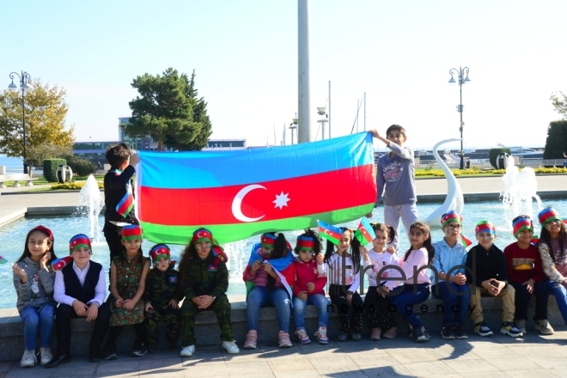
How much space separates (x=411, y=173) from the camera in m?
6.51

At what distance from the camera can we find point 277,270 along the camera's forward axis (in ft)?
18.5

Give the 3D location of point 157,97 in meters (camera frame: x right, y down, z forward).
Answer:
(-12.36, -8.99, 60.62)

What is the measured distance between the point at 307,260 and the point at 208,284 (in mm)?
933

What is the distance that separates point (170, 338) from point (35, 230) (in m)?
1.49

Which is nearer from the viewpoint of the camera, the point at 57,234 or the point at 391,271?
the point at 391,271

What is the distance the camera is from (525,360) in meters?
4.91

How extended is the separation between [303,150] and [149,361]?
8.65 feet

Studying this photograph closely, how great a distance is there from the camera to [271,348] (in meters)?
5.39

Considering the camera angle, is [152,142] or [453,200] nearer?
[453,200]

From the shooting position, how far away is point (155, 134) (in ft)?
193

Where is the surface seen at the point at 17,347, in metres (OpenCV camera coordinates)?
(-2.23, 1.33, 5.18)

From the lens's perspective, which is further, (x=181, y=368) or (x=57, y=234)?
(x=57, y=234)

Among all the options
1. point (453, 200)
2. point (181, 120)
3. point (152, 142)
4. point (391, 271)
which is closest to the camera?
point (391, 271)

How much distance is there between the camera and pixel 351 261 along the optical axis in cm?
574

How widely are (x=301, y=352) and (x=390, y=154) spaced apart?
2387 millimetres

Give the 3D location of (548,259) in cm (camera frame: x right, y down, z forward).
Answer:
(247, 65, 575)

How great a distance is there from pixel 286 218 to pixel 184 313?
150 centimetres

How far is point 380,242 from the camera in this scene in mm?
5867

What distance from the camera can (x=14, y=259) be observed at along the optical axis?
10.3m

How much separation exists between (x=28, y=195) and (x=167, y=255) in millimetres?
19716

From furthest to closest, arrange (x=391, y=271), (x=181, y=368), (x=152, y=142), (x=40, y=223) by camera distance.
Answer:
(x=152, y=142)
(x=40, y=223)
(x=391, y=271)
(x=181, y=368)

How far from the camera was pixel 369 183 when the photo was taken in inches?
258
